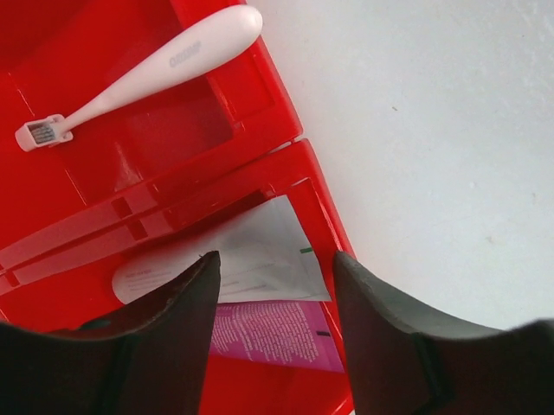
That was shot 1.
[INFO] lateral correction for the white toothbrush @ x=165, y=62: Left 0.041 m
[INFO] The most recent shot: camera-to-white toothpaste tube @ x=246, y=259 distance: 0.146 m
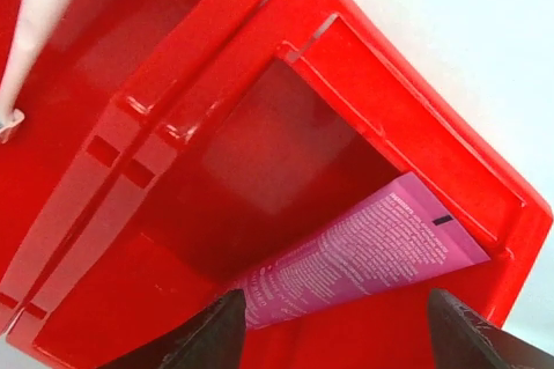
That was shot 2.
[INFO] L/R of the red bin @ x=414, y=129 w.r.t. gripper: Right
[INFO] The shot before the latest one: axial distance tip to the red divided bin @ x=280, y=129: 0.021 m
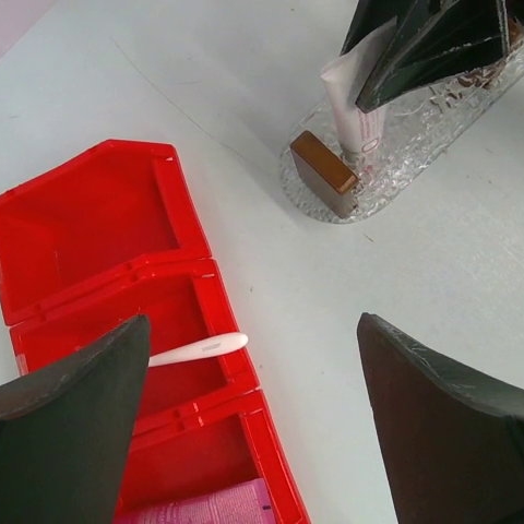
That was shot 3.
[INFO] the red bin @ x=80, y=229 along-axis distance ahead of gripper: 0.233 m
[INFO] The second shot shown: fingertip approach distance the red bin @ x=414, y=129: 0.027 m
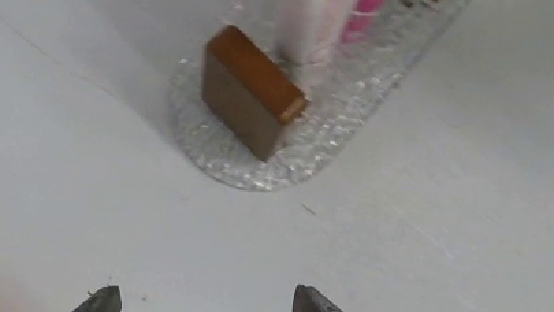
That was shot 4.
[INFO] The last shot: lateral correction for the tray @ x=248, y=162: Right
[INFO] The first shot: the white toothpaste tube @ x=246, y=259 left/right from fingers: Left 0.012 m
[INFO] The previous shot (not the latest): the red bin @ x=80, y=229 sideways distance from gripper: Left 0.184 m
